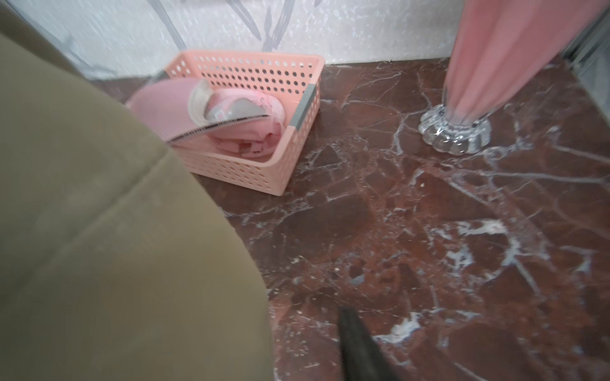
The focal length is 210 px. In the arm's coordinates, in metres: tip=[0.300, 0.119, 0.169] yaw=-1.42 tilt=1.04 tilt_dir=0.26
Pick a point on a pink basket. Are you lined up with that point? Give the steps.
Pink basket: pixel (282, 74)
Where the gripper would land if it went straight down: (325, 329)
Gap right in the picture ≈ -0.049 m
Gap up in the picture ≈ 0.361 m
Picture right, in the arm's axes = (cos(yaw), sin(yaw)) = (cos(-1.42), sin(-1.42)) = (0.150, -0.989)
Picture up, in the arm's axes = (-sin(yaw), cos(yaw)) = (0.989, 0.150)
Move = gap right × picture right + gap up × picture up = -0.049 × (0.150, -0.989) + 0.361 × (0.989, 0.150) = (0.350, 0.103) m
New position = tip + move = (0.300, 0.119) + (0.350, 0.103) = (0.650, 0.222) m
Length of the move = √(0.350² + 0.103²) = 0.365 m
Lined up (within 0.02 m)? 0.365 ≥ 0.02, so no
